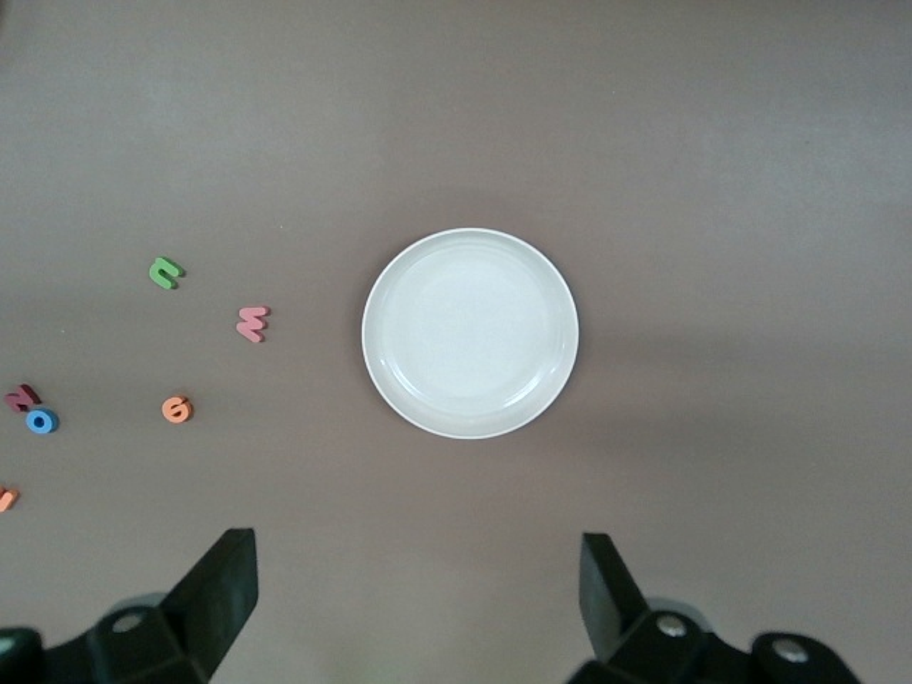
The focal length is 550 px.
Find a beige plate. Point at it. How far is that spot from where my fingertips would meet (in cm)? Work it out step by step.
Where the fingertips would meet: pixel (423, 544), depth ≈ 16.4 cm
Beige plate: pixel (472, 331), depth ≈ 52.3 cm
Ahead = object depth - fingertip depth = 52.3 - 16.4 = 35.9 cm
Right of the fingertips ≈ 2.3 cm
Down from the fingertips ≈ -7.2 cm
Distance = √(ahead² + right² + down²) = √(35.9² + 2.3² + (-7.2)²) = 36.7 cm
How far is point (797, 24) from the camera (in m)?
0.466
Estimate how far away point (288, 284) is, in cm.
51.8
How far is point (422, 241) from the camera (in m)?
0.485
